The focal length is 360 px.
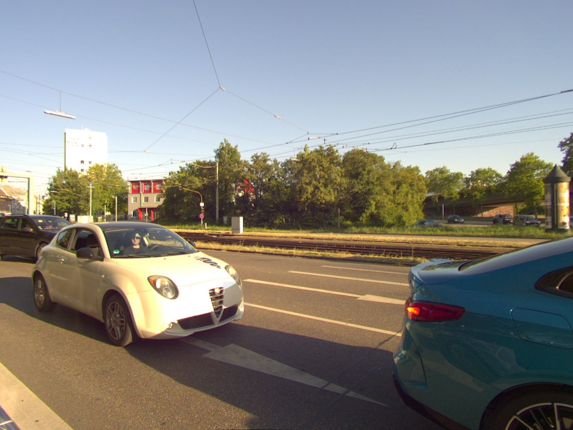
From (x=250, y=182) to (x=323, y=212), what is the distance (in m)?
13.5

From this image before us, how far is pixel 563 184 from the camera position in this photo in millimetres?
28524

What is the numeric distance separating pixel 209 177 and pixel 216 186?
4.09 meters

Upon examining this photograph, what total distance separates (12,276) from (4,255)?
4179mm

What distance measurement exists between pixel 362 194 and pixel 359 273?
4026 cm

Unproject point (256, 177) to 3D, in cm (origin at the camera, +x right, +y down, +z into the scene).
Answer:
(-445, -545, 5384)

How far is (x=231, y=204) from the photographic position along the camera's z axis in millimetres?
58964

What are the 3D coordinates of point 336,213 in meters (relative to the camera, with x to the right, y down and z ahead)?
(6.61, -0.25, 48.16)

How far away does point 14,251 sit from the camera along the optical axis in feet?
38.0

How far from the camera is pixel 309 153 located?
48759 millimetres

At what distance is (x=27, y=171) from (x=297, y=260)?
39.8 meters

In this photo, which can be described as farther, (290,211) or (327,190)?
(290,211)

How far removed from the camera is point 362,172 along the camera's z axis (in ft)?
158

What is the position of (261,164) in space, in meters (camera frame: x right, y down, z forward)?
(-3.88, -7.60, 55.16)

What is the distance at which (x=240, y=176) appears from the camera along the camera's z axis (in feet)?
178

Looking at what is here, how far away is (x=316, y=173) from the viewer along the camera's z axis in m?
47.4

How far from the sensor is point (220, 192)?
65288mm

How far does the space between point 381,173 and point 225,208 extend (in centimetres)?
2706

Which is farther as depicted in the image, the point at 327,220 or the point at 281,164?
the point at 281,164

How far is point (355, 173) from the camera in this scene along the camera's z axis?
49964 millimetres

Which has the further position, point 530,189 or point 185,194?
point 530,189

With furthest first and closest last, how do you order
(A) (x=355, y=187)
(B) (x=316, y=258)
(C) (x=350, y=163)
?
(C) (x=350, y=163) → (A) (x=355, y=187) → (B) (x=316, y=258)

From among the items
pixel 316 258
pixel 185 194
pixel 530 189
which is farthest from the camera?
pixel 530 189
